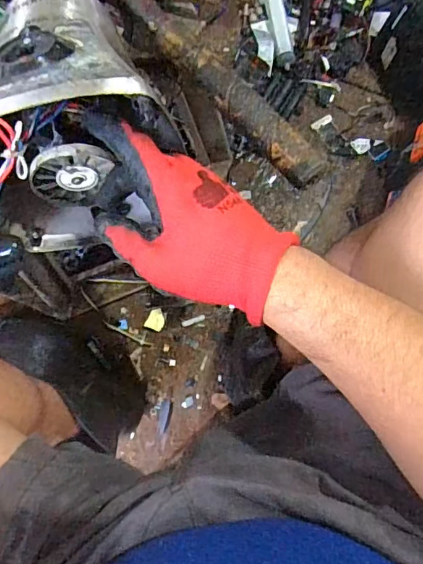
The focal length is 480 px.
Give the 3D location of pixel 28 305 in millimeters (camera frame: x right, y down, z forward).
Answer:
(-290, 37, 758)

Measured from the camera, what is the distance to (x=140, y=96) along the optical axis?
0.296 m

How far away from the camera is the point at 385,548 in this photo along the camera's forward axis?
309 millimetres

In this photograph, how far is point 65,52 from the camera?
315 millimetres

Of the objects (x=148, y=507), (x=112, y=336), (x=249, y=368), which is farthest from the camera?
(x=112, y=336)

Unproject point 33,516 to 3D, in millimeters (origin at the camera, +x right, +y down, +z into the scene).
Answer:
(-123, 160, 332)

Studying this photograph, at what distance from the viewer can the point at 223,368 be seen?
785 mm

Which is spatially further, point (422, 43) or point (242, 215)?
point (422, 43)

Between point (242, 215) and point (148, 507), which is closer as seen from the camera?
point (242, 215)

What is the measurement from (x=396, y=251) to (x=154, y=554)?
10.95 inches

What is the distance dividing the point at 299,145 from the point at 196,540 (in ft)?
1.010

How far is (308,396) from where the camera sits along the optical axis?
42.2cm

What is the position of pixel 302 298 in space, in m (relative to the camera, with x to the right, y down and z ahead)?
(0.054, 0.010, 0.291)

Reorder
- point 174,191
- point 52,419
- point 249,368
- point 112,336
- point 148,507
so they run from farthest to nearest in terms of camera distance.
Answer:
point 112,336, point 249,368, point 52,419, point 148,507, point 174,191

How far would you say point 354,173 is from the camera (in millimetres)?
815

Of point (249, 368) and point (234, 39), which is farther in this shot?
point (234, 39)

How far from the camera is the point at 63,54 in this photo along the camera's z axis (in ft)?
1.030

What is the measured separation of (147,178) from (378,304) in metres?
0.164

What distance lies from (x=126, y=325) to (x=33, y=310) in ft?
0.487

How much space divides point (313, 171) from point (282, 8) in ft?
1.897

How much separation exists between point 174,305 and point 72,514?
1.487 ft

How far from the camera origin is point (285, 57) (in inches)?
32.50

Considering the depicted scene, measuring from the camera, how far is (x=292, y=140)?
38.6cm
